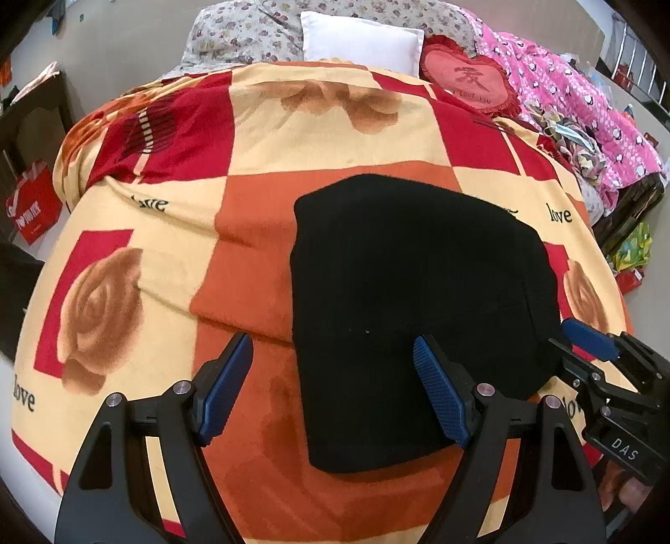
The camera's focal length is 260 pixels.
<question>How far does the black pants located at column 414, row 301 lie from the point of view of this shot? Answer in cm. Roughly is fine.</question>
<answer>13</answer>
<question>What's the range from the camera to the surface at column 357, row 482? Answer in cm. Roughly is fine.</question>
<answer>11</answer>
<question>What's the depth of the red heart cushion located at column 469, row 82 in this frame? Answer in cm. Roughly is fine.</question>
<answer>60</answer>
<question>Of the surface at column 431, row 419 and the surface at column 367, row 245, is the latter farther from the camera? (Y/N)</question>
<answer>Y.</answer>
